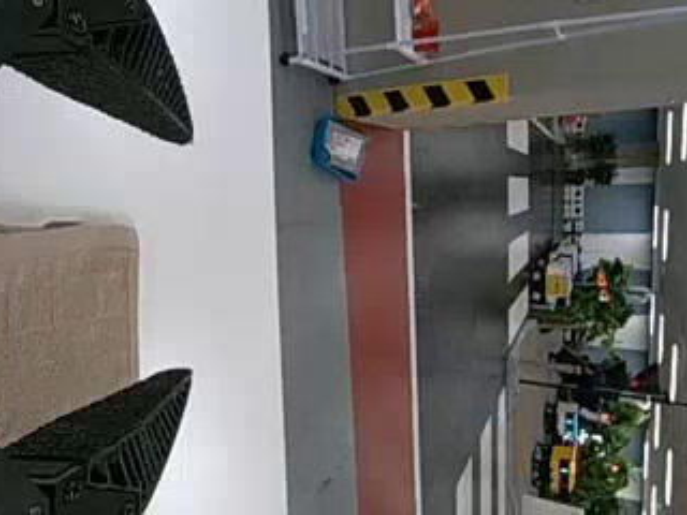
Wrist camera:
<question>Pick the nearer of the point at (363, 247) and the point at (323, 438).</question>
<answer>the point at (323, 438)</answer>
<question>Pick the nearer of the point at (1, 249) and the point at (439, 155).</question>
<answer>the point at (1, 249)</answer>
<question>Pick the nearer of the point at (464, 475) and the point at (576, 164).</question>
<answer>the point at (464, 475)</answer>
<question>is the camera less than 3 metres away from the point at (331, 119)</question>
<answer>yes</answer>
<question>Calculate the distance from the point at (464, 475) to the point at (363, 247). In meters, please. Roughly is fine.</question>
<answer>Roughly 3.1 metres.</answer>
